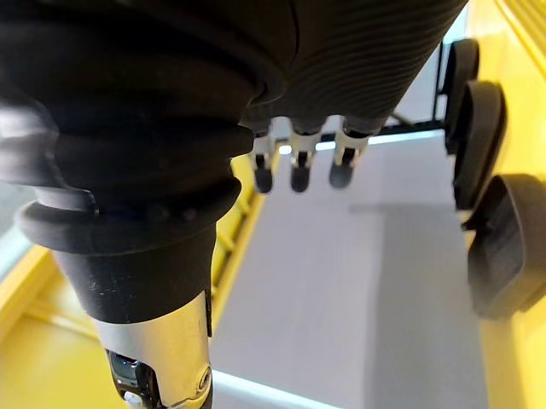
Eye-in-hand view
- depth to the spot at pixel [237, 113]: 6.8 centimetres
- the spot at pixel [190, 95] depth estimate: 5.4 centimetres
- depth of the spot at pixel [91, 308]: 7.1 centimetres
